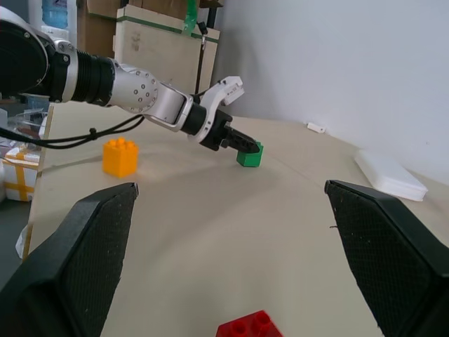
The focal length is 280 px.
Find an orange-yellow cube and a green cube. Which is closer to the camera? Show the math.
Orange-yellow cube: at (121, 152), depth ~ 33.7 cm
Green cube: at (247, 159), depth ~ 46.8 cm
Depths: 33.7 < 46.8
Answer: orange-yellow cube
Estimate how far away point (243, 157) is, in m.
0.47
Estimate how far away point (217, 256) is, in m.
0.25
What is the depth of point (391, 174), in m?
0.51
